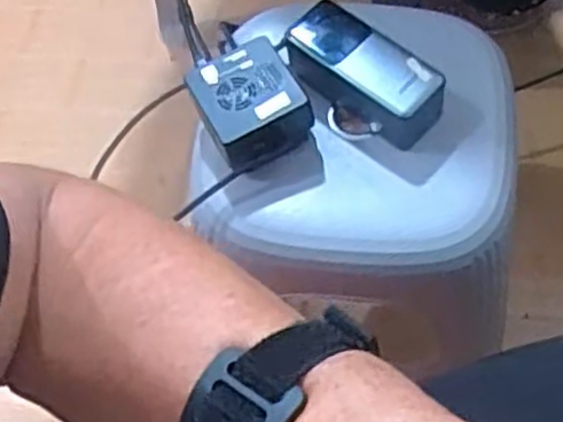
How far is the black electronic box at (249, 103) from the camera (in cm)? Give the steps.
Opposite edges: (226, 53), (274, 152)
Real size ≈ 8.7 cm
Size in the image = √((274 - 226)² + (152 - 53)²) = 110 px
Focal length ≈ 810 px
Distance from the camera = focal length × real size / size in the image = 810 × 8.7 / 110 = 64.1 cm
